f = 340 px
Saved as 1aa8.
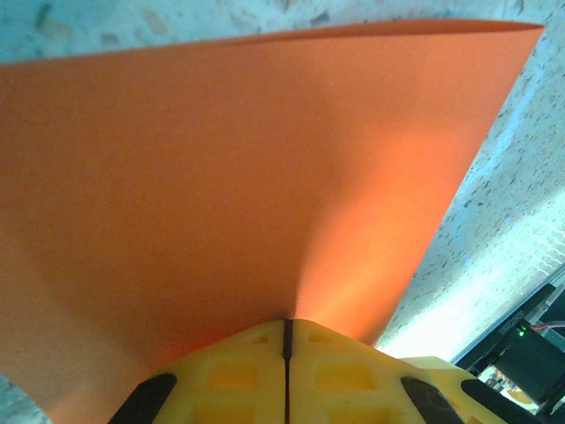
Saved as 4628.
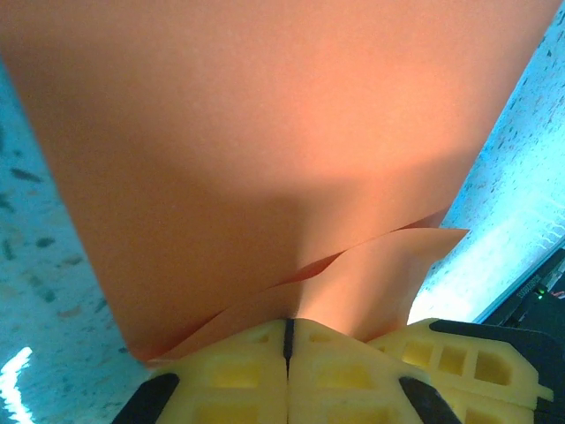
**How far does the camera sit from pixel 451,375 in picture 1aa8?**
Pixel 451,375 in picture 1aa8 sits about 113 mm away.

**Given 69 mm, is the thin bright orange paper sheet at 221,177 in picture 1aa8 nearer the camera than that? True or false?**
True

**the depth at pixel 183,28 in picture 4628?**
It's roughly 40 mm from the lens.

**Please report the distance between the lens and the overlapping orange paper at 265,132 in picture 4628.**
I'd estimate 56 mm.

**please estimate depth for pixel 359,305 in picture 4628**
Around 114 mm.

